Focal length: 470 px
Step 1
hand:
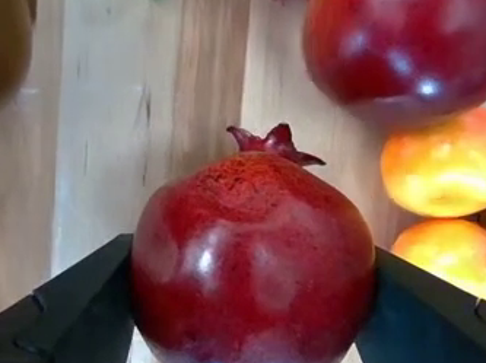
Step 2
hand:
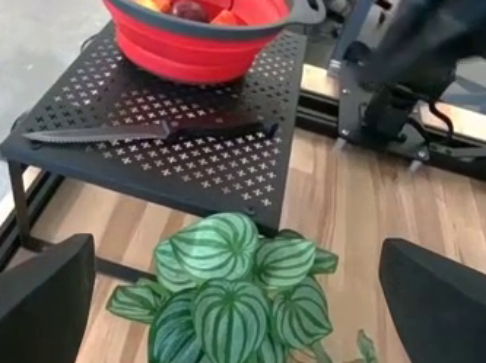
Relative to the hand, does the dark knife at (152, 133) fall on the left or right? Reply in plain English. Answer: To grasp the dark knife at (152, 133), the jaws have to slide left.
